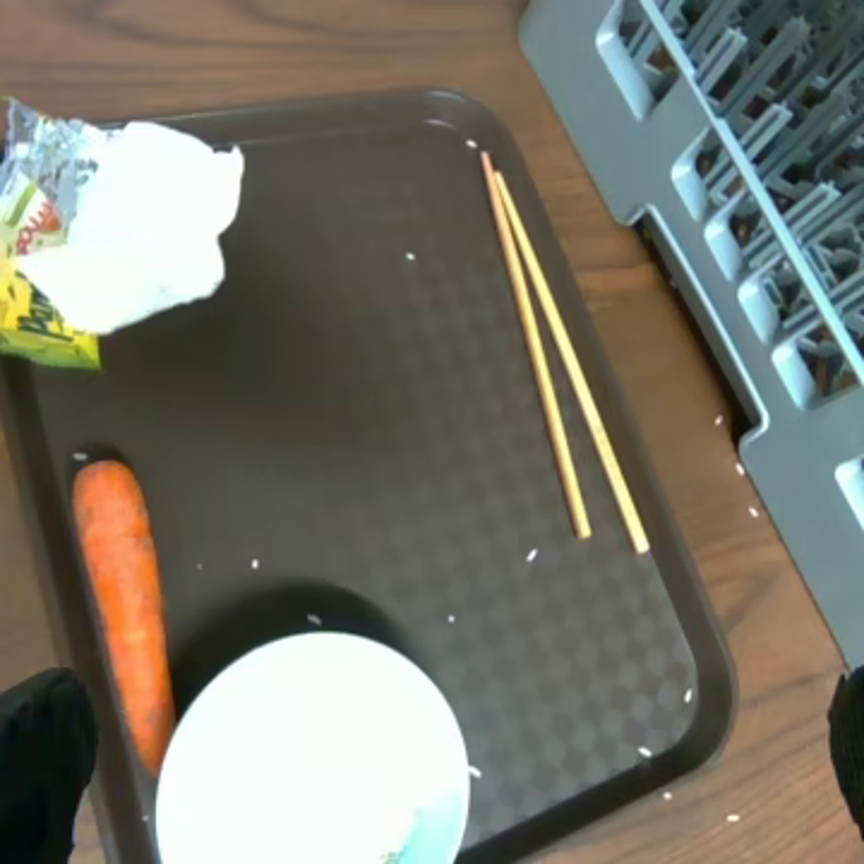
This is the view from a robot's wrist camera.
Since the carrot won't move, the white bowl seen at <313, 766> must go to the left in the image to meet it.
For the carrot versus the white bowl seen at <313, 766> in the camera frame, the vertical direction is up.
